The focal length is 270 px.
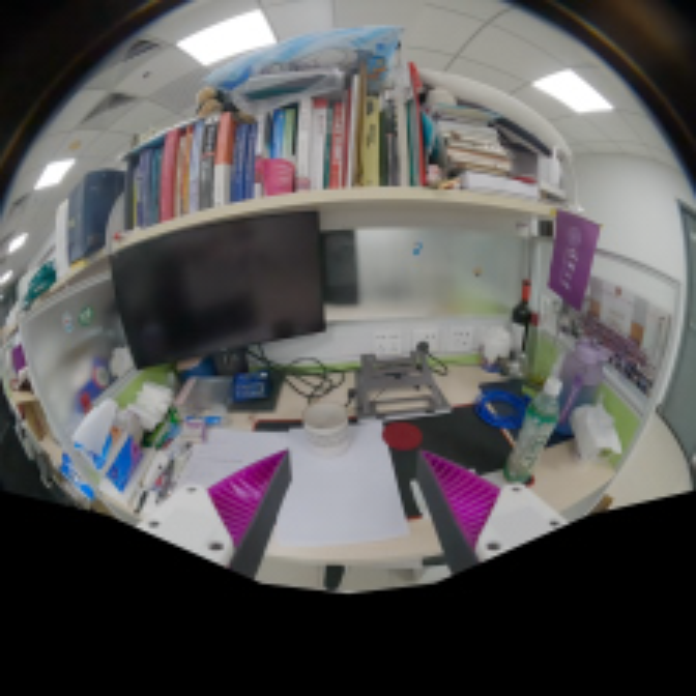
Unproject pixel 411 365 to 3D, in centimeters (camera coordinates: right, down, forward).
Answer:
(17.2, 4.9, 73.2)

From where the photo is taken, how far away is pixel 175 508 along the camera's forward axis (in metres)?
0.074

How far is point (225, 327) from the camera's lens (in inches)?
25.05

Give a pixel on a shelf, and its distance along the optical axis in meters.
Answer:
(296,200), 0.427 meters

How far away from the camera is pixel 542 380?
59.6cm

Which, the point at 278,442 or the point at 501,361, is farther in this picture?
the point at 501,361

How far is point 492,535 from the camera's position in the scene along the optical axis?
0.206 feet

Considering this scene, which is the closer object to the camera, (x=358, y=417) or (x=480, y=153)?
(x=480, y=153)

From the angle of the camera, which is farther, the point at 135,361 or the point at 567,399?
the point at 135,361

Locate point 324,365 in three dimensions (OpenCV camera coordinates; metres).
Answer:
(-0.073, 0.054, 0.819)

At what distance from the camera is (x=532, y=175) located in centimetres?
39.3

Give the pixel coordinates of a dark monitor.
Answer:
[212, 287]

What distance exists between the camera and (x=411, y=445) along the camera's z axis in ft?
1.712

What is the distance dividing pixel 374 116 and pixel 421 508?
2.399ft

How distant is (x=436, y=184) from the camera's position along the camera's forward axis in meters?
0.413

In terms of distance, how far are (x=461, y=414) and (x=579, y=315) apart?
1.320 feet

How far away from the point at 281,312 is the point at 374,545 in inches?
21.98

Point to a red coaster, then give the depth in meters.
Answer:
[402,445], 0.525 meters

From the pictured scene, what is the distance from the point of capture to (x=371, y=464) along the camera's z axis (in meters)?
0.486

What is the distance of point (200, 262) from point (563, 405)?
2.901 ft
